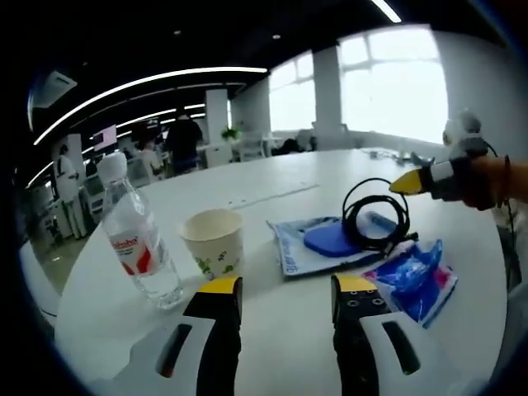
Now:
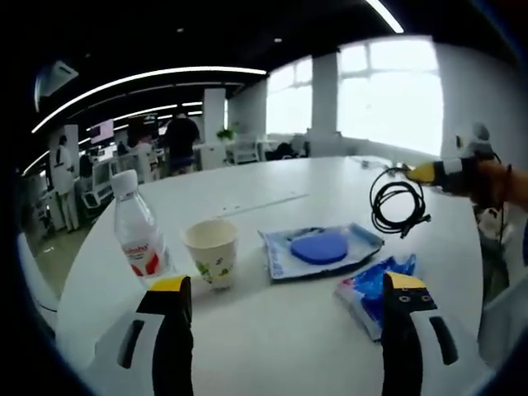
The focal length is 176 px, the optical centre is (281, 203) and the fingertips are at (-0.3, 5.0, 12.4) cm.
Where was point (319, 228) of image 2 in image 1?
[333, 217]
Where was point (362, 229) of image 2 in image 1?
[381, 217]
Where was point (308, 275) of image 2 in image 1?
[326, 270]
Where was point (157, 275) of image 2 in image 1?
[151, 274]
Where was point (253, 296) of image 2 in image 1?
[265, 295]
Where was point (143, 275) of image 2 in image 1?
[135, 273]
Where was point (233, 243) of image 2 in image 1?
[238, 234]
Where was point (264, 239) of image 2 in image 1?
[274, 230]
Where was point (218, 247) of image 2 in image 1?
[219, 239]
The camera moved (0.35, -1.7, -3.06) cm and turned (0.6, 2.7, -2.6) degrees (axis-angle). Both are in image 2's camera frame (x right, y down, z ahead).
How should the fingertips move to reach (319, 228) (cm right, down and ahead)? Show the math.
In image 1: (333, 217)
Lens distortion: small
Without the rotation = (333, 217) rotated by (-0.6, -2.7, 2.6) degrees = (323, 221)
Disparity in y = 221 - 228 = -7 px, too small to triangulate
Estimated depth ~ 35.6 cm
Right of the camera ~ 8.0 cm
Down from the camera ~ 5.1 cm
From the fingertips = (right, down, depth) - fingertips = (8.0, 5.1, 35.6) - (-0.3, 5.0, 12.4) = (8.3, 0.1, 23.2) cm
Between the fingers? no
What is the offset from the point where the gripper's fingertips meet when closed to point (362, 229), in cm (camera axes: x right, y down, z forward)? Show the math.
In image 1: (381, 217)
Lens distortion: too large to triangulate
Estimated depth ~ 32.6 cm
Right of the camera ~ 16.4 cm
Down from the camera ~ 5.3 cm
From the fingertips = (right, down, depth) - fingertips = (16.4, 5.3, 32.6) - (-0.3, 5.0, 12.4) = (16.7, 0.3, 20.2) cm
Between the fingers? no
